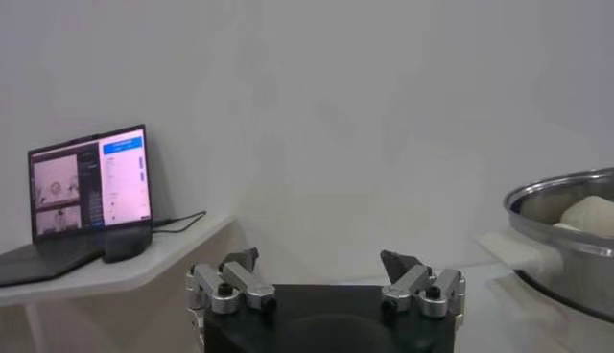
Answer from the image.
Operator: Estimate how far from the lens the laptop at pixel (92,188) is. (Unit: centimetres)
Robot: 76.6 cm
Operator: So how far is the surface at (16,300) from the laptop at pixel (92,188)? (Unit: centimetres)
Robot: 34.4 cm
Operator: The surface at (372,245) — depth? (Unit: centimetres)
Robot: 71.1 cm
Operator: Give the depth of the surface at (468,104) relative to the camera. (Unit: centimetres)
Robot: 64.2 cm
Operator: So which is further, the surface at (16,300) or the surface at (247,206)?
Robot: the surface at (247,206)
